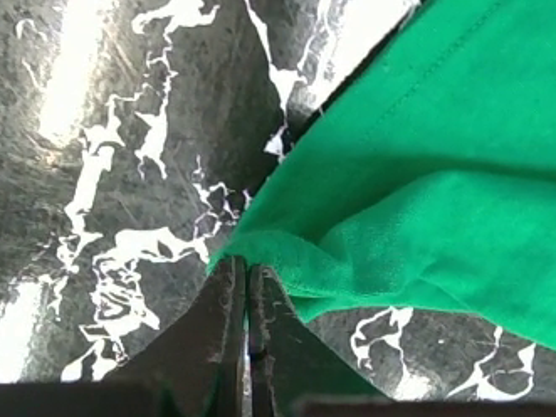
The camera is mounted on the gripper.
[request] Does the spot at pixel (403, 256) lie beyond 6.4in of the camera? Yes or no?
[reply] yes
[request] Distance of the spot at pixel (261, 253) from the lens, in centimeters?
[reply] 19
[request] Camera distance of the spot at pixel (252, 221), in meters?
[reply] 0.21
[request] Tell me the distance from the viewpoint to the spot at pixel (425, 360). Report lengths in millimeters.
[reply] 245
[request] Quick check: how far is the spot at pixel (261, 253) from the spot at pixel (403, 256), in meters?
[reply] 0.05
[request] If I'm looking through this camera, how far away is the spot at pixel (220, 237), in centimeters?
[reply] 21
